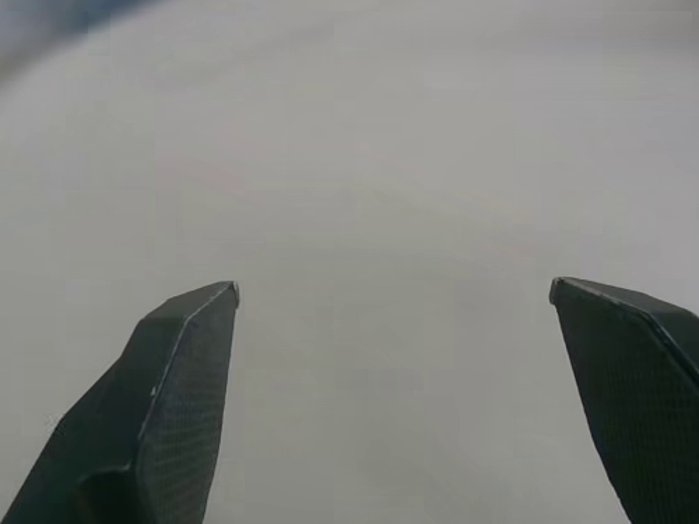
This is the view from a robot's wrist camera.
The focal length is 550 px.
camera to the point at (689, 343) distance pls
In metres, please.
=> The depth is 0.069 metres.
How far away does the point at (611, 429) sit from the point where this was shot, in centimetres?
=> Looks like 8.3 centimetres.
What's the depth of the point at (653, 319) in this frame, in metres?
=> Roughly 0.073 metres from the viewpoint.
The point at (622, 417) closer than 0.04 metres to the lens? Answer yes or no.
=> no
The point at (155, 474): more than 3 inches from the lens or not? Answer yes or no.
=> no
